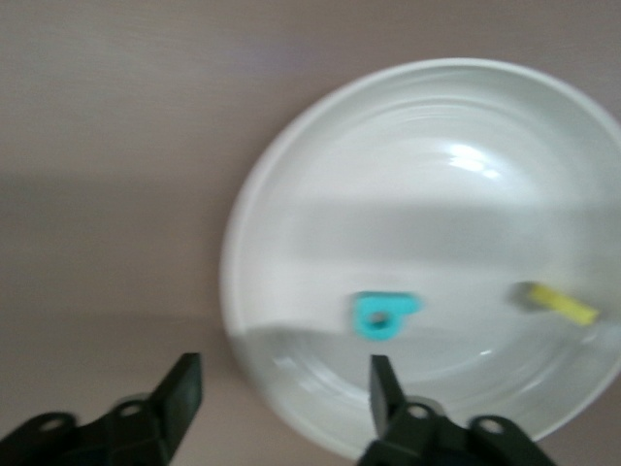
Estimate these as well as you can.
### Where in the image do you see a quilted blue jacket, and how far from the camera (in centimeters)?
No quilted blue jacket visible

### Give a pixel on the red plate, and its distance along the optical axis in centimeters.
Not in view

### Locate the beige plate with one point.
(291, 243)

